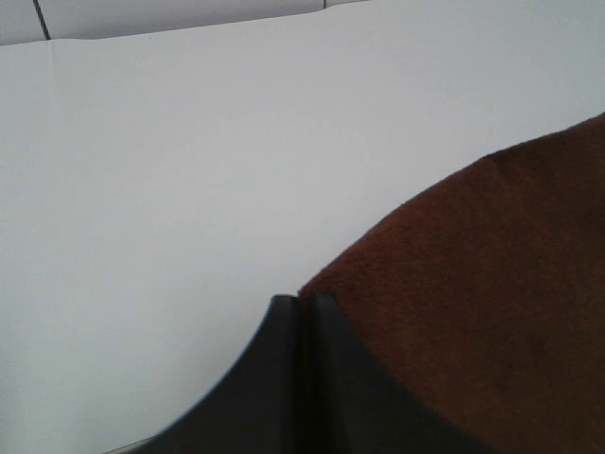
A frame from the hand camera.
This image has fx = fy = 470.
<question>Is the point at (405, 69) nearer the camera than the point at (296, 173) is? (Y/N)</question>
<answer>N</answer>
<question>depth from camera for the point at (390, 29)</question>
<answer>64.7 cm</answer>
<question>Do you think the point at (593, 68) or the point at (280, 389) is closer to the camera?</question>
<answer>the point at (280, 389)</answer>
